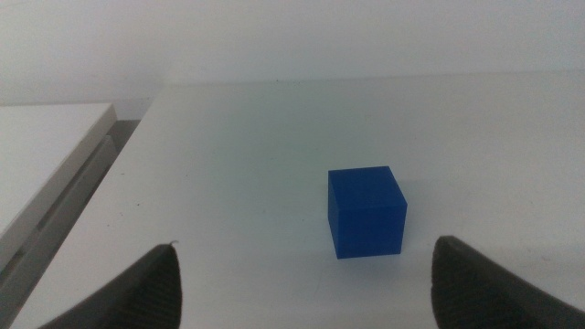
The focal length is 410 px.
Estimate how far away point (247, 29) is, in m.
0.575
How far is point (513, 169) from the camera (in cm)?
40.8
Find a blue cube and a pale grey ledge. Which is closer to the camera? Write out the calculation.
Blue cube: at (366, 210), depth ≈ 29.0 cm
Pale grey ledge: at (49, 164), depth ≈ 44.4 cm
Depths: 29.0 < 44.4
Closer: blue cube
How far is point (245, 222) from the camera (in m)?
0.361
